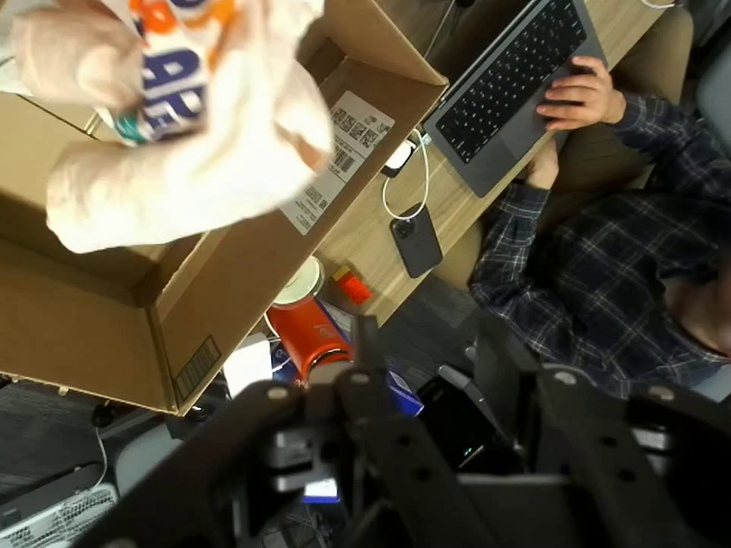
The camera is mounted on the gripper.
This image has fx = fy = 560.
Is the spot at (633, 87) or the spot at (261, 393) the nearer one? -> The spot at (261, 393).
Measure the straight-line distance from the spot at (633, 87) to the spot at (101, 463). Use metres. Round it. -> 1.96 m.
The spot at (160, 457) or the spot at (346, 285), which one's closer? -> The spot at (346, 285).
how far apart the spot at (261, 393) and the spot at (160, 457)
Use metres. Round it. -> 1.34 m.
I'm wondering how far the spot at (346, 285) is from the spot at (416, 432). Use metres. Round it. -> 0.87 m.
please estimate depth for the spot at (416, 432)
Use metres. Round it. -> 0.10 m.
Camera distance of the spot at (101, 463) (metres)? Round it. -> 1.92 m.
